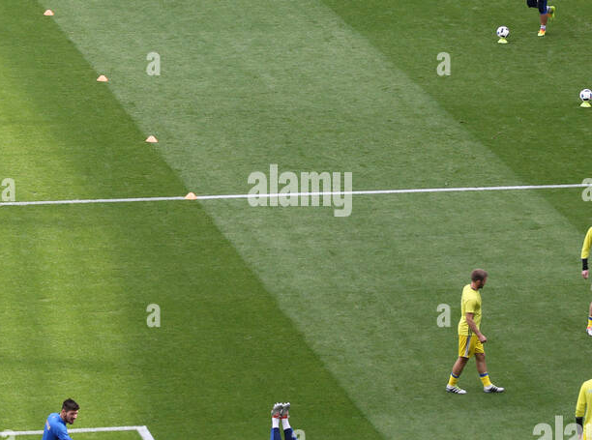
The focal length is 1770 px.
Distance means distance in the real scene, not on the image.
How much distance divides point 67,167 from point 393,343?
897 cm

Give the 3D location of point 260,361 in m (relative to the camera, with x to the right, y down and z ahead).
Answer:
(-0.51, 2.04, 25.52)

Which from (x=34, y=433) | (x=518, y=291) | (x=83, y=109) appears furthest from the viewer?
(x=83, y=109)

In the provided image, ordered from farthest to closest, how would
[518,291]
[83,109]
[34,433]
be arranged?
[83,109] > [518,291] > [34,433]

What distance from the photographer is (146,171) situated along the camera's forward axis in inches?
1281

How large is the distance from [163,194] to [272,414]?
10.2m

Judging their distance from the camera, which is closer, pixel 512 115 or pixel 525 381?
pixel 525 381

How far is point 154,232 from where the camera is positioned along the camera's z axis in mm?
29958

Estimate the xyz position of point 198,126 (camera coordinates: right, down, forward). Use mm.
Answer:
(-1910, -1842, 34741)

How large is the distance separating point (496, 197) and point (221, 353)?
7.95m

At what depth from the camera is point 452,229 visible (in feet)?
99.3

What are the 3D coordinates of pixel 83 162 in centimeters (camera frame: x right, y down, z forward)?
(-393, -106, 3274)

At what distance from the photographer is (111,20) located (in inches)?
1582

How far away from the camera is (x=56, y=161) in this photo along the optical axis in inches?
1290

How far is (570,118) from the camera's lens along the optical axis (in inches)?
1394

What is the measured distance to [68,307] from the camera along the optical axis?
88.8ft

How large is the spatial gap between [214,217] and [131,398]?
689 centimetres

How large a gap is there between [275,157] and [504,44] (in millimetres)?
8388

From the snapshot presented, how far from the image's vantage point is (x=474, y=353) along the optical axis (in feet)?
80.2

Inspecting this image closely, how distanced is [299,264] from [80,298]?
147 inches

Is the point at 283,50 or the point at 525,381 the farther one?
the point at 283,50

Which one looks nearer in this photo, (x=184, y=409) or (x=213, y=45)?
(x=184, y=409)

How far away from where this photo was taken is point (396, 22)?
132 ft
